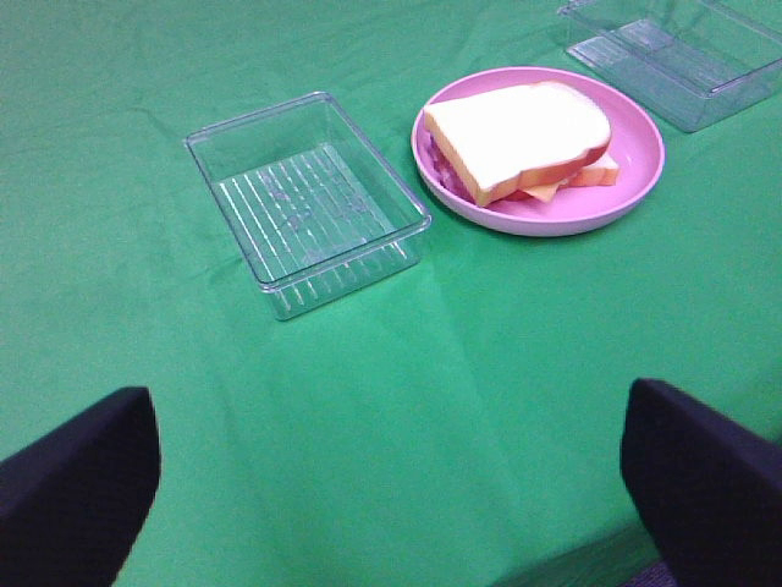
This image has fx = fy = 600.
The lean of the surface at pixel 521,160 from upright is 81°.
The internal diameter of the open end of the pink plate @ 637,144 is 194 mm.
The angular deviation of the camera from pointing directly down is 38°.
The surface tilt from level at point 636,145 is 43°.
